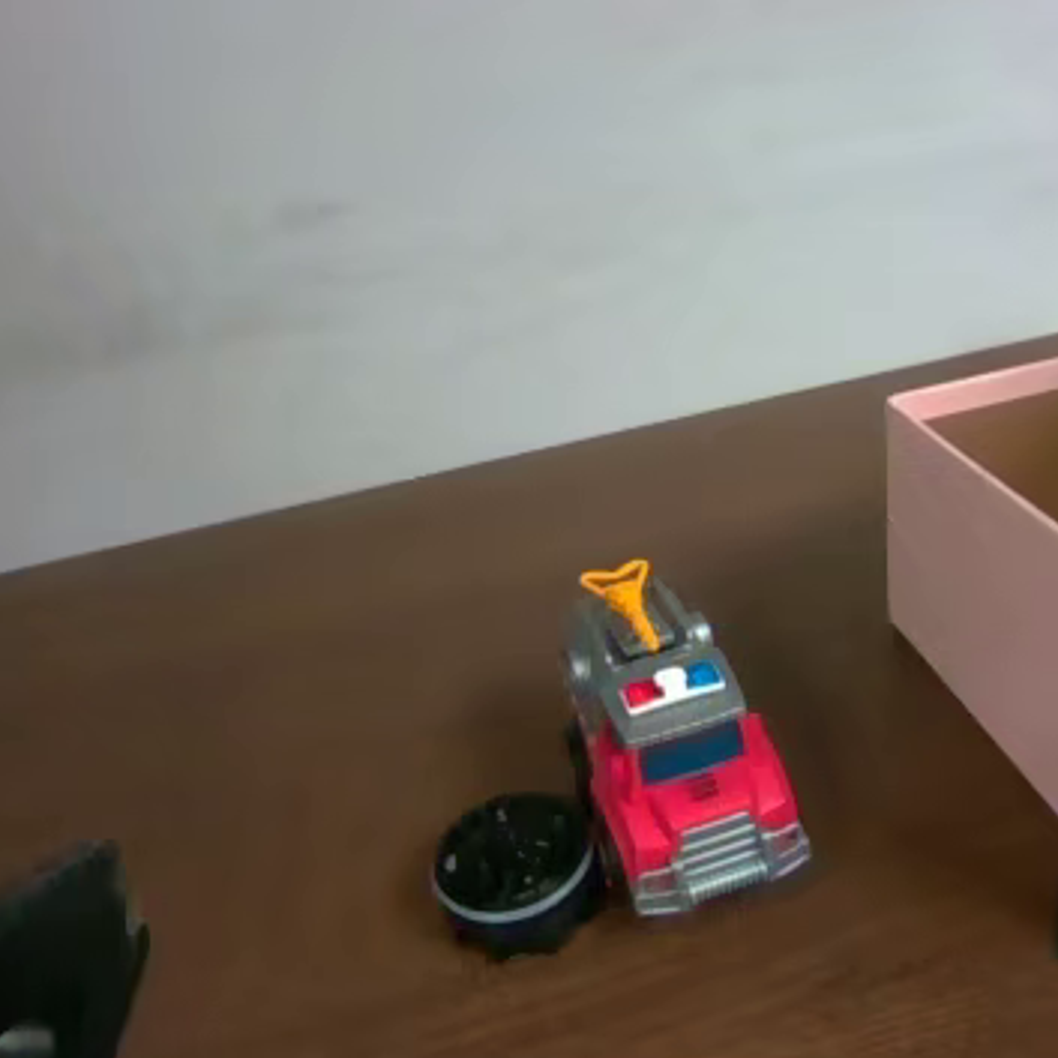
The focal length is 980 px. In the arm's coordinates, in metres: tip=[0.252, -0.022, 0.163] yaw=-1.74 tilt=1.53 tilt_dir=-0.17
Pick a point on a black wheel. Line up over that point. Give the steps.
Black wheel: at (517, 864)
Going straight down, the gripper lands: below the picture
Offset right in the picture ≈ -0.051 m
Offset up in the picture ≈ 0.152 m
Picture right, in the arm's axes = (cos(yaw), sin(yaw)) = (cos(-1.74), sin(-1.74)) = (-0.168, -0.986)
Picture up, in the arm's axes = (-sin(yaw), cos(yaw)) = (0.986, -0.168)
Move = offset right * picture right + offset up * picture up = -0.051 * (-0.168, -0.986) + 0.152 * (0.986, -0.168) = (0.158, 0.025) m
Goal = tip + move = (0.252, -0.022) + (0.158, 0.025) = (0.410, 0.003) m
Length of the move = sqrt(0.158^2 + 0.025^2) = 0.160 m
Lined up to begin with (within 0.02 m)? 0.160 >= 0.02, so no
